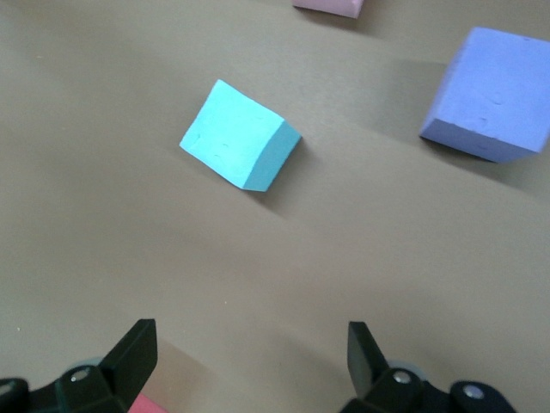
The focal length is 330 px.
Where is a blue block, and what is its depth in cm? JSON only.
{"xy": [240, 136], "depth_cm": 24.6}
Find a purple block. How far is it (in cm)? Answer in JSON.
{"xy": [491, 95], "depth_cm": 20.0}
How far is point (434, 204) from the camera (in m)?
0.266
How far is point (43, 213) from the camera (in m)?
0.374
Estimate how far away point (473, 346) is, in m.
0.259
